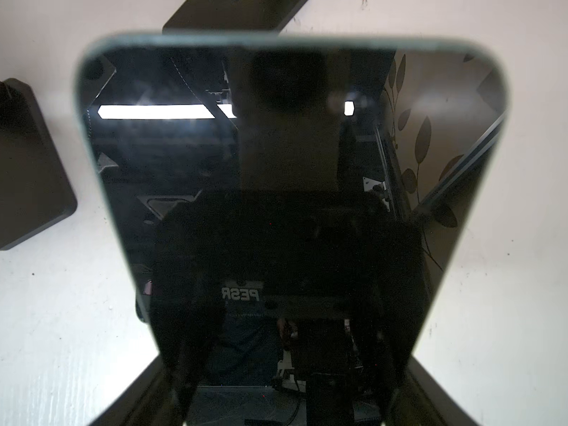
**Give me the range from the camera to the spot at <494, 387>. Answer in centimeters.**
17.3

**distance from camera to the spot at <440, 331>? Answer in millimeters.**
176

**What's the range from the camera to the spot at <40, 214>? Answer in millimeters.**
183

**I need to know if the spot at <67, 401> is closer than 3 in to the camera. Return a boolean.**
False

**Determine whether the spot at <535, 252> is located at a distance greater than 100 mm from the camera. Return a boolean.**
True

